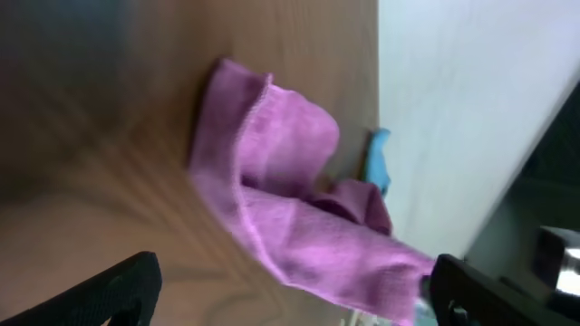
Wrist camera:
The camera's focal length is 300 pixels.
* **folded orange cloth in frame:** No.
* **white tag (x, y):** Not in view.
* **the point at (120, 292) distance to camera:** 75 millimetres.
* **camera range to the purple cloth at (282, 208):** 239 millimetres.
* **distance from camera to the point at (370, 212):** 522 millimetres.
